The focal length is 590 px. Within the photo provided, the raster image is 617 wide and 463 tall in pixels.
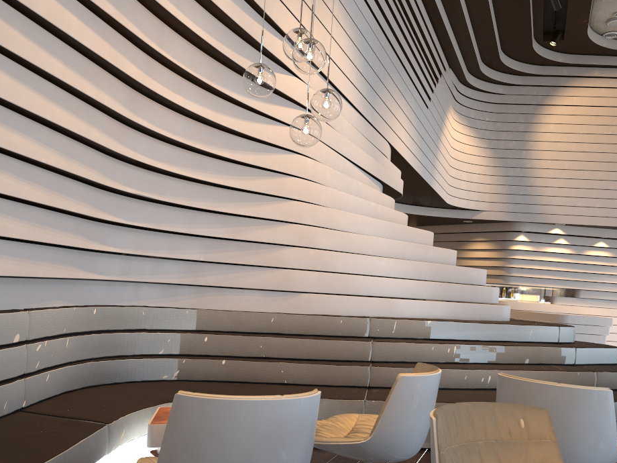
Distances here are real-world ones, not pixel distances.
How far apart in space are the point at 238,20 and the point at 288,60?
2.32 feet

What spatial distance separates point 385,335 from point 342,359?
0.52 meters

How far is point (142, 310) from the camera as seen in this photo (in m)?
4.17

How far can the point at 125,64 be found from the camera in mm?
3141

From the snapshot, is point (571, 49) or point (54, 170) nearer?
point (54, 170)

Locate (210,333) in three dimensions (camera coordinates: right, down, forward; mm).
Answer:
(-736, 765, 4377)

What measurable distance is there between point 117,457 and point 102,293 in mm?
1125

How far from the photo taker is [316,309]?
4.76m

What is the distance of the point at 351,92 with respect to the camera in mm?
5696

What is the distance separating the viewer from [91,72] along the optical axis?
2.98 metres

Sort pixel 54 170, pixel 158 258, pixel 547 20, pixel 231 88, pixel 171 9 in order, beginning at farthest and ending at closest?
1. pixel 547 20
2. pixel 158 258
3. pixel 231 88
4. pixel 171 9
5. pixel 54 170

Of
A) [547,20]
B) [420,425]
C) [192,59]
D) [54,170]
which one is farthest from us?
[547,20]

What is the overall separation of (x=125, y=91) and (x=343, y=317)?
96.4 inches

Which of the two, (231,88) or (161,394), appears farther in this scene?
(231,88)

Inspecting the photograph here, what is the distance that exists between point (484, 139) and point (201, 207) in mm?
9173

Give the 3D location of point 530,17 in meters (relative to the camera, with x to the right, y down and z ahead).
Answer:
(3.63, -3.49, 10.07)

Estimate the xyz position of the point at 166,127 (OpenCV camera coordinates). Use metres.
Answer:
(-0.86, -0.62, 3.68)

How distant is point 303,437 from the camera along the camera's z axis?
2050 millimetres

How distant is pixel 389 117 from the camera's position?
708 cm

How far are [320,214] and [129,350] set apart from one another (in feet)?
6.05

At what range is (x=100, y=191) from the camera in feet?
11.4

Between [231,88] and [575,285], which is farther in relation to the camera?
[575,285]

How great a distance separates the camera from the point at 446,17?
9.44 meters
